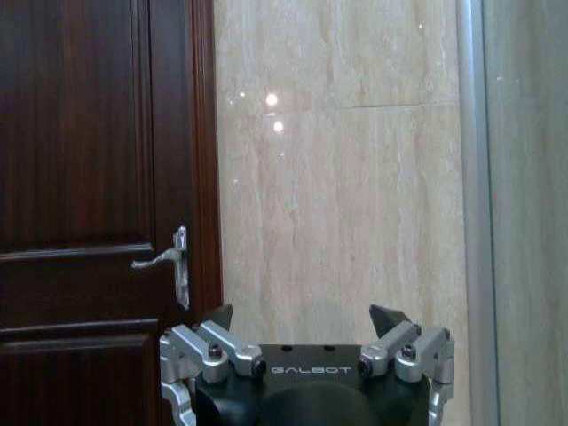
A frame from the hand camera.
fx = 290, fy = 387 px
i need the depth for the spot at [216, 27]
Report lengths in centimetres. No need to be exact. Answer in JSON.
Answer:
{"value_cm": 60}
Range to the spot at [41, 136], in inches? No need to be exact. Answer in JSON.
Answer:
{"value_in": 27}
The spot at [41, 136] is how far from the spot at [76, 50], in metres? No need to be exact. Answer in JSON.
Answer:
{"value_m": 0.18}
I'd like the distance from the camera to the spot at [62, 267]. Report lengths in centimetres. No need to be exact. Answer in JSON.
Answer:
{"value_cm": 69}
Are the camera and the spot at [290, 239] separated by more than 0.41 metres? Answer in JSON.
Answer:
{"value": true}
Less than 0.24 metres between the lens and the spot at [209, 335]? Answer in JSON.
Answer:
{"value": true}
